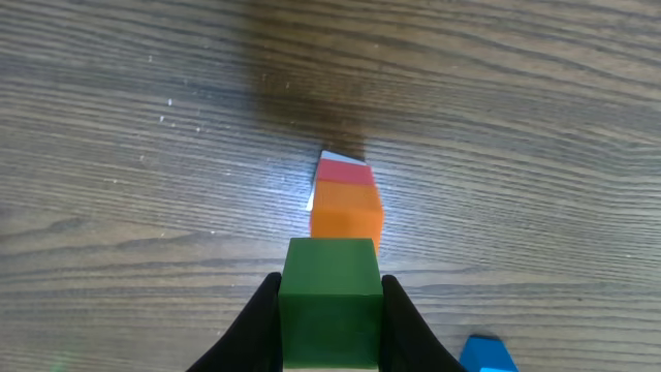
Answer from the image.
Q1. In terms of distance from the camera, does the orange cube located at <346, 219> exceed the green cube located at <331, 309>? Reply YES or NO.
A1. YES

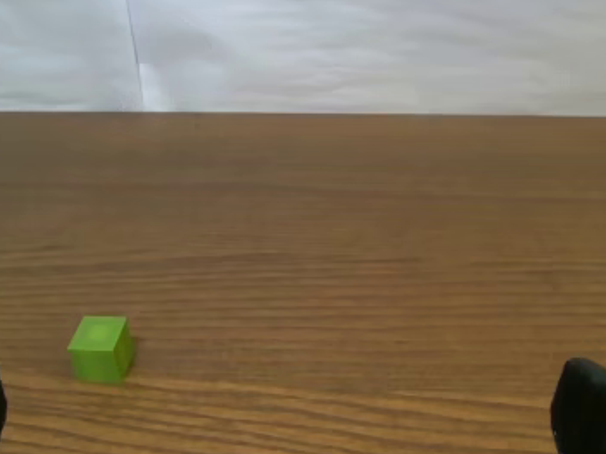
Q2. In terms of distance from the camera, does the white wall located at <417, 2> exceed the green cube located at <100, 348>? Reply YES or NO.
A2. YES

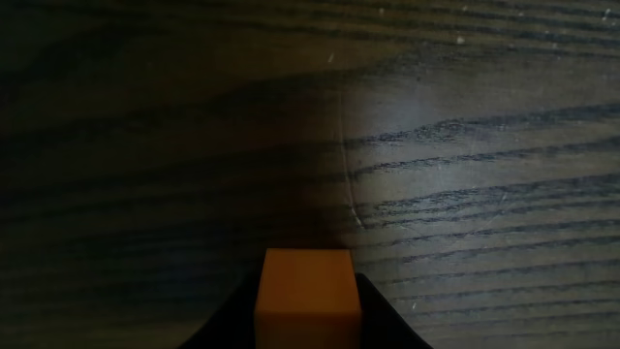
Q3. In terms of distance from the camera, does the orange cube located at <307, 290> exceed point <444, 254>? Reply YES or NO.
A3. NO

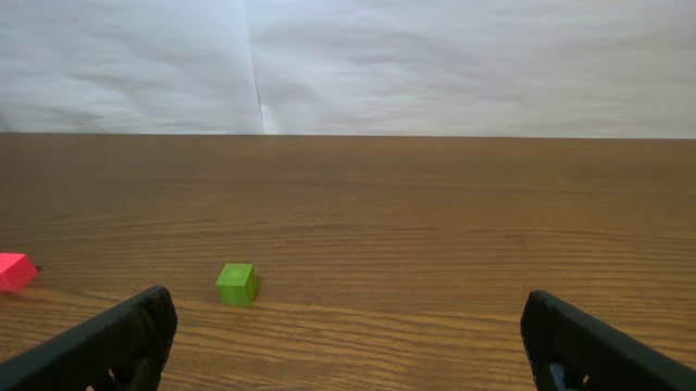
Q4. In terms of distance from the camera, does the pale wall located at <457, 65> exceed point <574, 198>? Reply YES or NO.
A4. YES

